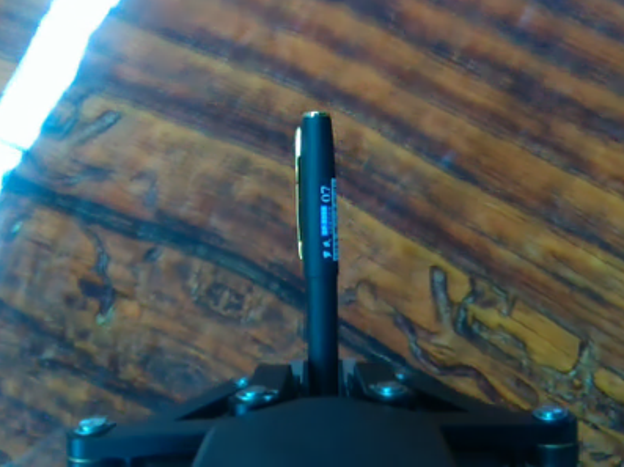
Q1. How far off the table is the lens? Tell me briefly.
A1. The camera is at 13.6 inches.

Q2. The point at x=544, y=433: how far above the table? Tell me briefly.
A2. Its height is 8.9 inches.

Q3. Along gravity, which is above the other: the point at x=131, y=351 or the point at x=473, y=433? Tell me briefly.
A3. It's the point at x=473, y=433.

